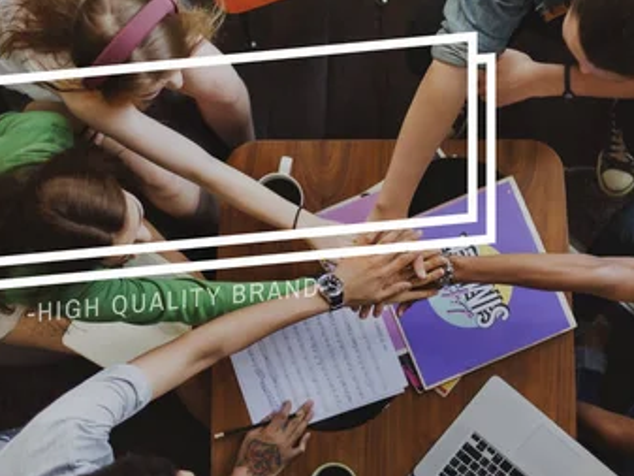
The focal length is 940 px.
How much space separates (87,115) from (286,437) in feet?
1.95

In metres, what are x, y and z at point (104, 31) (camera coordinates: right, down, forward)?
(-0.30, -0.30, 1.31)

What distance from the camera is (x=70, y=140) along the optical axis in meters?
1.46

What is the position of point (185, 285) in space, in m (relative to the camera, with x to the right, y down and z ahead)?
(-0.21, 0.07, 1.48)

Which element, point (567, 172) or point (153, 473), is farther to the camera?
point (567, 172)

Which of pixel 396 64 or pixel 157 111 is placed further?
pixel 396 64

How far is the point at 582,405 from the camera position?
1.78 metres

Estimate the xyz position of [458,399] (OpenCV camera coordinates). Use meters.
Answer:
(0.22, 0.25, 1.51)

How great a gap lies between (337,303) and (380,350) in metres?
0.10

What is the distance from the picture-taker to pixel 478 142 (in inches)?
61.0

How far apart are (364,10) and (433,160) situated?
28.6 inches

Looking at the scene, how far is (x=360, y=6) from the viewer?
2.11m

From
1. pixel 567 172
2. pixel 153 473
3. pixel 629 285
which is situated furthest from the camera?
pixel 567 172

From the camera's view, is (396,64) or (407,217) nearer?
(407,217)

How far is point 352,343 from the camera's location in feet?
4.91

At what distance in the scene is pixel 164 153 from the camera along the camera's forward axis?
1529 millimetres

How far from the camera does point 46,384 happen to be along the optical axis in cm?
203

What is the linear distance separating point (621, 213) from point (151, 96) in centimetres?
89

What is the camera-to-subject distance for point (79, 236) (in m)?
1.28

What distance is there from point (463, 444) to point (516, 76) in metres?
0.62

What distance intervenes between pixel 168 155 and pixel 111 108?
13 cm

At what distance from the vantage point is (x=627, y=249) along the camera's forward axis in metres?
1.70

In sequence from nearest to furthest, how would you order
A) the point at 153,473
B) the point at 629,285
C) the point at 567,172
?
the point at 153,473 → the point at 629,285 → the point at 567,172
